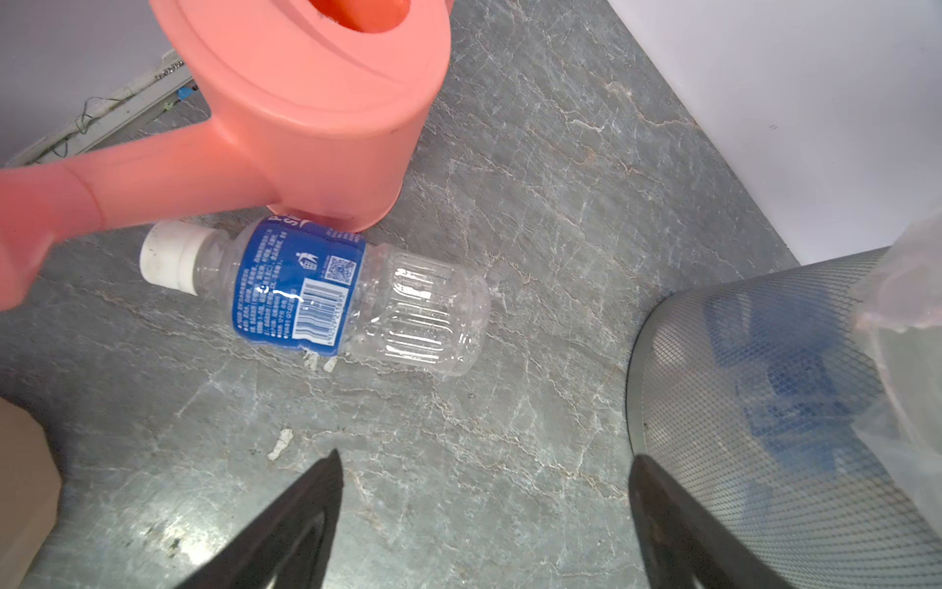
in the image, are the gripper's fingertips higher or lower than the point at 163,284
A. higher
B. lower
B.
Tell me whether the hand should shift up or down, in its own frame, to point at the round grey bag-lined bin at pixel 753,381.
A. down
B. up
A.
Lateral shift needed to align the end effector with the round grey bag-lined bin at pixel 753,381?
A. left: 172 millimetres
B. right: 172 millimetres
B.
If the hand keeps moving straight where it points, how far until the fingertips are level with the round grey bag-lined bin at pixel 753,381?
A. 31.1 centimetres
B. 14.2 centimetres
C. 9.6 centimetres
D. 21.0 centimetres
C.
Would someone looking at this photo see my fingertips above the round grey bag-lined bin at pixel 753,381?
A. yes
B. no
B.
